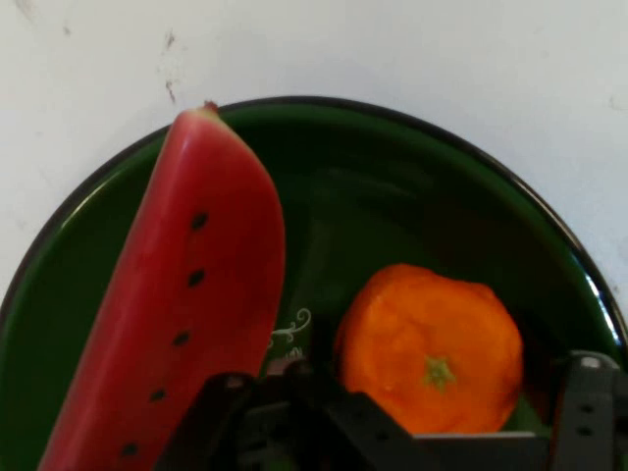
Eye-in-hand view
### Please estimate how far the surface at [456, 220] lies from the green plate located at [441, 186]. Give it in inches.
0.5 inches

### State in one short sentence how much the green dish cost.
I can't tell the dish's price from a photo.

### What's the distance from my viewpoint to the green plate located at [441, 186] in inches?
7.7 inches

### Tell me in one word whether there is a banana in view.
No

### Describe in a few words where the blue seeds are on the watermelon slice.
The seeds are black, not blue, along its red side.

